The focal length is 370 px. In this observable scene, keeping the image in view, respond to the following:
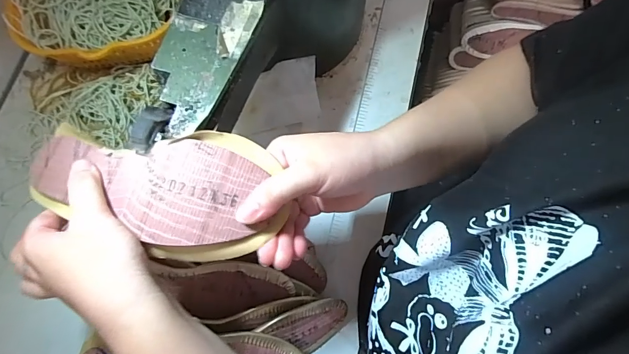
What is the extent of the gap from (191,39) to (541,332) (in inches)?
12.18

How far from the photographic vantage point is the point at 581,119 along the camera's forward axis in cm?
20.9

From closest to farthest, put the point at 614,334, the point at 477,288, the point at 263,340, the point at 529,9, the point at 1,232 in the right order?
the point at 614,334 < the point at 477,288 < the point at 263,340 < the point at 1,232 < the point at 529,9

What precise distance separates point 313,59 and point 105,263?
0.328 meters

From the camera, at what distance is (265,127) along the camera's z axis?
1.538ft

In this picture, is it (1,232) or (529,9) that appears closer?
(1,232)

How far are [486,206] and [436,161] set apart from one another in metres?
0.080

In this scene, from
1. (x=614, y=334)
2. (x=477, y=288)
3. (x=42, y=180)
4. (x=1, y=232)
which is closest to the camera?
(x=614, y=334)

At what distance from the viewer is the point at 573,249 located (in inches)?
7.61

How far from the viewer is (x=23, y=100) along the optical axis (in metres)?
0.480

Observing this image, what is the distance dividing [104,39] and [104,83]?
0.169 ft

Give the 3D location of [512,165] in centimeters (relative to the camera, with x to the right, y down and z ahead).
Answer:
(12.9, -0.8, 24.1)

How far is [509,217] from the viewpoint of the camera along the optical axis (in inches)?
8.50

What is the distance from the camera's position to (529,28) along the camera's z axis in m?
0.720

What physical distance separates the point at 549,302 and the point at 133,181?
0.264 meters

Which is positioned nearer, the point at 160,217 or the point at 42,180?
the point at 160,217

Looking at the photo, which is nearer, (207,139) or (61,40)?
(207,139)

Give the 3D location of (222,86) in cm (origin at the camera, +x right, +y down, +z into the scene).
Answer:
(-7.3, -7.3, 29.5)

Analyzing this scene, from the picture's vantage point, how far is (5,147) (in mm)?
461

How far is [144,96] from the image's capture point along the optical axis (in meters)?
0.454

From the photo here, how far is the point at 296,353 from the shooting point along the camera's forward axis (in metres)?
0.374

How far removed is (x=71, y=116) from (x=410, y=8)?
1.552ft

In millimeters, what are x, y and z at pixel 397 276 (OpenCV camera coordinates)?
(72, 85, 318)
